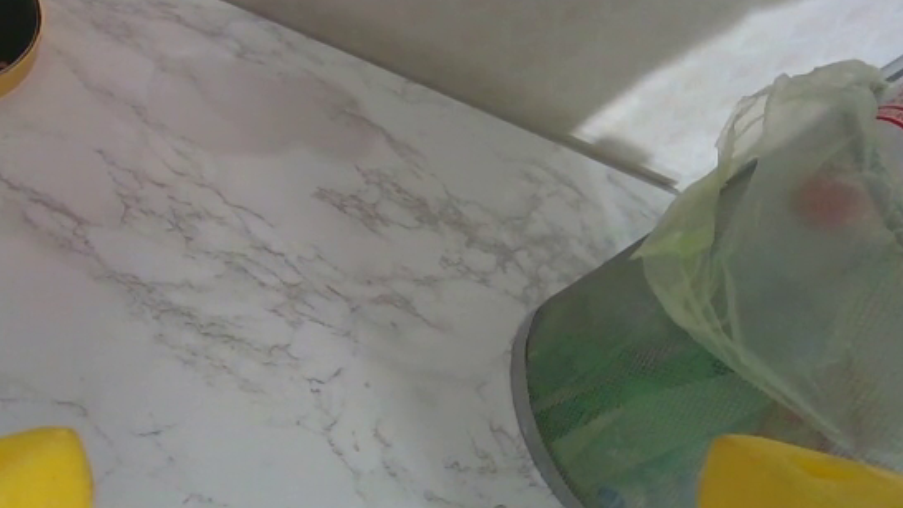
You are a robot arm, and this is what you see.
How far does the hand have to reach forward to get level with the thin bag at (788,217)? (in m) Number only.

0.245

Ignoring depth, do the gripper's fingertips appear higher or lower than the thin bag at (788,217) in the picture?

lower

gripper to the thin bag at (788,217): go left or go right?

right

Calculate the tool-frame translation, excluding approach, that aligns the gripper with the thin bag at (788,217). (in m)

0.208 to the right and 0.075 down

